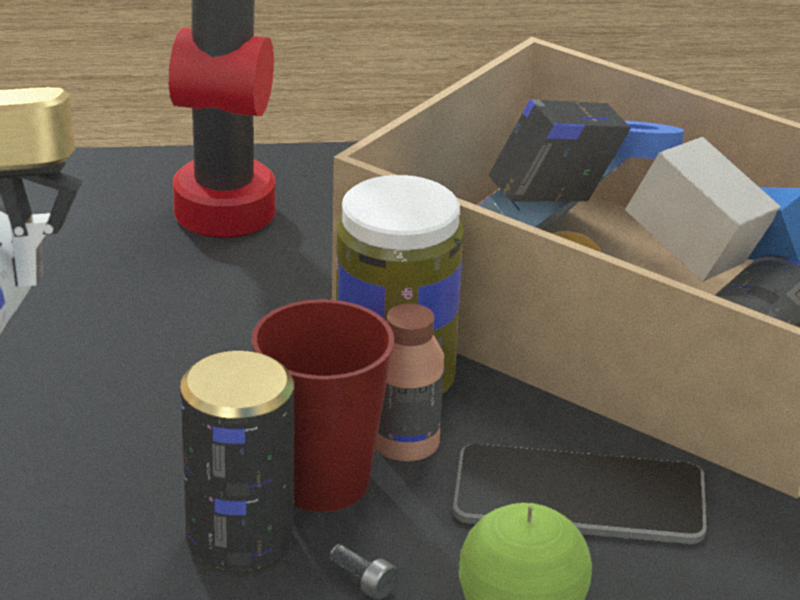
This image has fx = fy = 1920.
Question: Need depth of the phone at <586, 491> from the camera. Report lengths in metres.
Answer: 1.23 m.

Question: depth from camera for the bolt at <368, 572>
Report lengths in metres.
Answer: 1.14 m.

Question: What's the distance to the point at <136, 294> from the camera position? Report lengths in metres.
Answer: 1.42 m.

